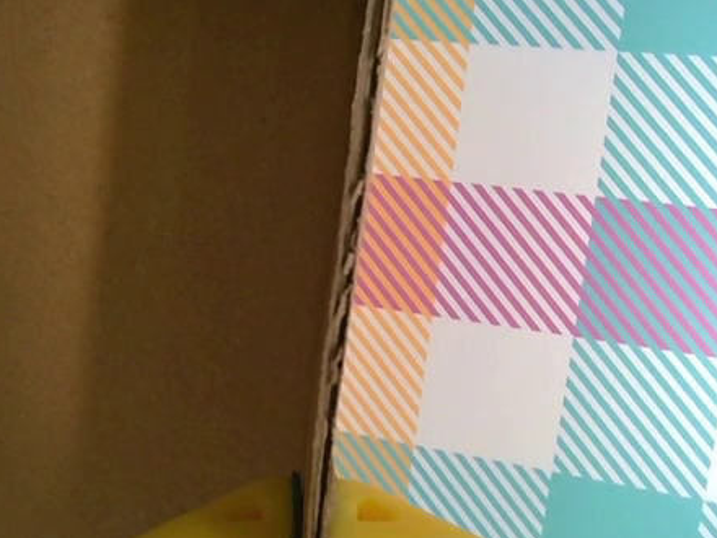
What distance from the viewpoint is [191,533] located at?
71mm

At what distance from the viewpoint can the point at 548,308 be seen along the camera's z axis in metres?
0.414

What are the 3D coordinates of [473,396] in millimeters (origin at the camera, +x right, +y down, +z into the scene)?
(73, 83, 423)

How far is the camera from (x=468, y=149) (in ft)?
1.364

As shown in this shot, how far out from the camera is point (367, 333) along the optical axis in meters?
0.430

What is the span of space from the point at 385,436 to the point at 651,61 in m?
0.285

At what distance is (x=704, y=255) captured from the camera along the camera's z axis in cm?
40.0

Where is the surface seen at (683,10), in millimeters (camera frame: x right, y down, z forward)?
(190, -152, 395)

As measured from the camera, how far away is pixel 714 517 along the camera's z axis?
40.6cm

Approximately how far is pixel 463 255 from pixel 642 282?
4.24 inches

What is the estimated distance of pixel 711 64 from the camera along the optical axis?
0.395m

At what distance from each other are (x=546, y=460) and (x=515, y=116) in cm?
21.8

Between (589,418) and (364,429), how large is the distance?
5.60 inches

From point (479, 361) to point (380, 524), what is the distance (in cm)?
35.5

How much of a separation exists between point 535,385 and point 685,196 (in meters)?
0.144

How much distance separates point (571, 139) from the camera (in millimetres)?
407

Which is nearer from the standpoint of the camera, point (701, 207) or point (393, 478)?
point (701, 207)

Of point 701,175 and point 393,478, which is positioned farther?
point 393,478

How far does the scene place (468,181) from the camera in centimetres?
41.7

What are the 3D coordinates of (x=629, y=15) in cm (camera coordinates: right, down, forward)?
(16.1, -15.2, 39.9)
